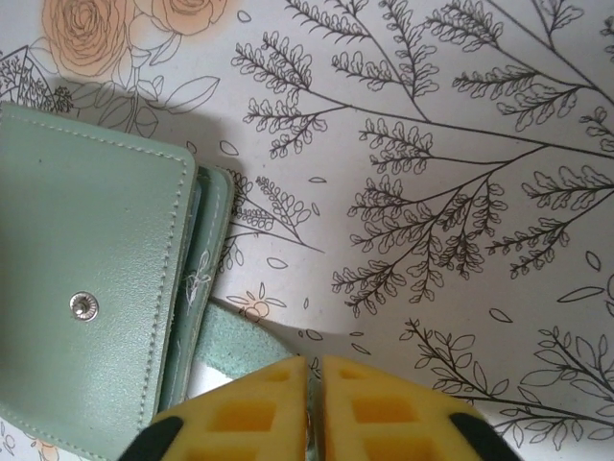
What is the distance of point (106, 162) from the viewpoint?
0.342 feet

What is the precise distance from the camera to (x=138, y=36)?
0.117 meters

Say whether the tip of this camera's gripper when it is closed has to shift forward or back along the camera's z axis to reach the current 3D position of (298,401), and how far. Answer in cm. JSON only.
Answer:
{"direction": "back", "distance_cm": 2.5}

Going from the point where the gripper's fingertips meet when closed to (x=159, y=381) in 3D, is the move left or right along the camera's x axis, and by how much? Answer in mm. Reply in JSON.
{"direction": "left", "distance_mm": 46}

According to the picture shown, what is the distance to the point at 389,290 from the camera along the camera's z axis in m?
0.101

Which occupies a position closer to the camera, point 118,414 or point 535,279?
point 535,279

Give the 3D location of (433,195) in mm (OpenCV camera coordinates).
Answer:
(31, -9, 94)

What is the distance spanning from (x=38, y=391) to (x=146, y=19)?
0.408 ft

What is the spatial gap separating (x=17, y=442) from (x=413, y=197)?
196 millimetres

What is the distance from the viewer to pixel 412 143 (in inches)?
3.72

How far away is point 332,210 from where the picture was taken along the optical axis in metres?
0.103

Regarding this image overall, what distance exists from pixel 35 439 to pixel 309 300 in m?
0.144

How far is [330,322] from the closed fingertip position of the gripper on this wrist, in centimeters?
1.8

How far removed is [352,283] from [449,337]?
2.9cm

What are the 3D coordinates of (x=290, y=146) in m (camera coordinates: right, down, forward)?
(-0.006, -0.023, 0.105)

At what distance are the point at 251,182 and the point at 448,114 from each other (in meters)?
0.056

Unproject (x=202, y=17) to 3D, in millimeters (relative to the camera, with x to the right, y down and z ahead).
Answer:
(-31, -62, 109)

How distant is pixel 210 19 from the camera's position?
0.355 ft

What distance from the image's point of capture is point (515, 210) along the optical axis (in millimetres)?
89

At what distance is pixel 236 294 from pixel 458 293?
6.4 centimetres

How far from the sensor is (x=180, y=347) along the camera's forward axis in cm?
11.5

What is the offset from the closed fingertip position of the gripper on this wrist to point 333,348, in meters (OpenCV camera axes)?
(0.006, -0.002, 0.015)

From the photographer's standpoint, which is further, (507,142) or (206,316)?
(206,316)

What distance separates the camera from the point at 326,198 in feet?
0.340
